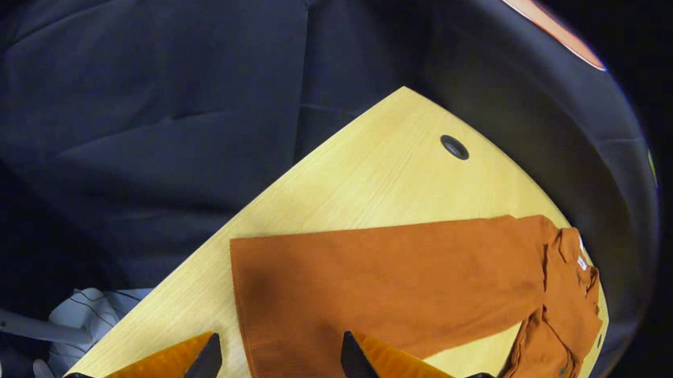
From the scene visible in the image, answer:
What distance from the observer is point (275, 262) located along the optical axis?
165 millimetres

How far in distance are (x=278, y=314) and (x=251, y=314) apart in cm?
1.8

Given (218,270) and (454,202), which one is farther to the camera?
(454,202)

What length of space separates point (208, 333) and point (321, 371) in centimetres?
8.0

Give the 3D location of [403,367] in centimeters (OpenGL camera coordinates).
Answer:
(3.6, -8.8, -8.7)

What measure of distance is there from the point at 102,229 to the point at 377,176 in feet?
3.01

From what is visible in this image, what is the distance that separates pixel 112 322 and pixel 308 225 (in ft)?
2.99

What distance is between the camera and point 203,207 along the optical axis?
70.8cm

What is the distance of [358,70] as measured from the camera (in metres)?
0.47

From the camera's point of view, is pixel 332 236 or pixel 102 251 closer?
pixel 332 236

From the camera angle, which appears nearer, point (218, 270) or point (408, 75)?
point (218, 270)

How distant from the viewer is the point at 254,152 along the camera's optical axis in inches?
22.95

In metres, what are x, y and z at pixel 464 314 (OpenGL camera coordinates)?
(0.121, -0.116, -0.183)

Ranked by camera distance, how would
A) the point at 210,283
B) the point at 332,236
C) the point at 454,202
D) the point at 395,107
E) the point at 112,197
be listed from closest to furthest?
the point at 210,283 < the point at 332,236 < the point at 454,202 < the point at 395,107 < the point at 112,197

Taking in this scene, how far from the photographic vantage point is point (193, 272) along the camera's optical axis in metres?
0.14

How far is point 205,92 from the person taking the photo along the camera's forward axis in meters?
0.39

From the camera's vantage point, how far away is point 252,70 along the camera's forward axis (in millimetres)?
392

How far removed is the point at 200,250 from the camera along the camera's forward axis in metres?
0.15

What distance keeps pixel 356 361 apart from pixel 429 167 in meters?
0.26

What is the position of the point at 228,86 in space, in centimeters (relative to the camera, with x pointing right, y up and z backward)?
(-17.9, 22.0, -40.1)

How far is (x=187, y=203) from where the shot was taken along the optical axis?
2.195 feet

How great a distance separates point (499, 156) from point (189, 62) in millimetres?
560

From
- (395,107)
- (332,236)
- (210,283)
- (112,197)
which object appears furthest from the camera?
(112,197)
